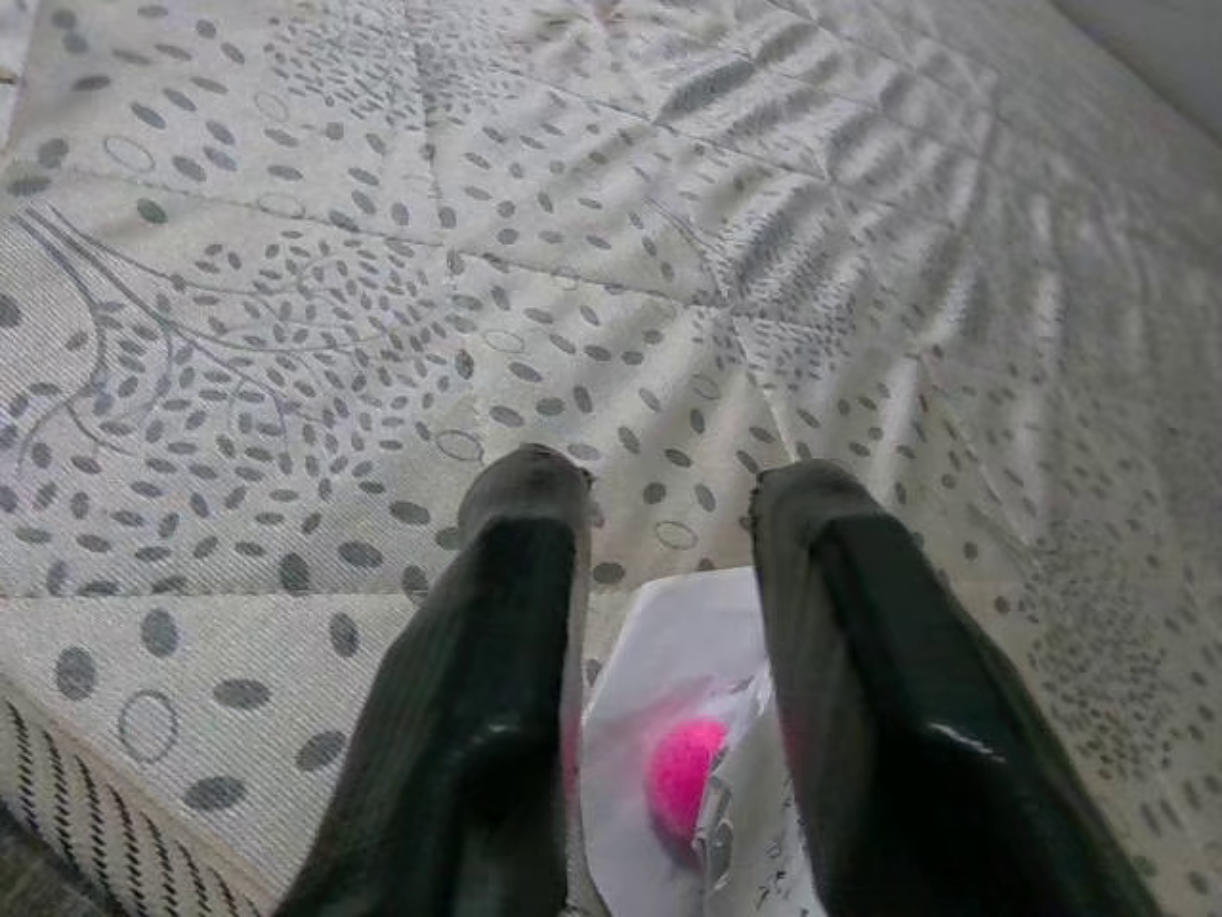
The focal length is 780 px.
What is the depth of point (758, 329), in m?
0.270
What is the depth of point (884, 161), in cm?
42.0
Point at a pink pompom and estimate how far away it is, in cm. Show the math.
Location: (680, 763)
Opposite edges: (661, 828), (696, 719)
Span in the image = √((696 - 661)² + (828 - 719)²) = 114 px
Actual span ≈ 2.2 cm
Depth = focal length × actual span / span in the image = 780 × 2.2 / 114 = 15.1 cm
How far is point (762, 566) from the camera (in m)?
0.098
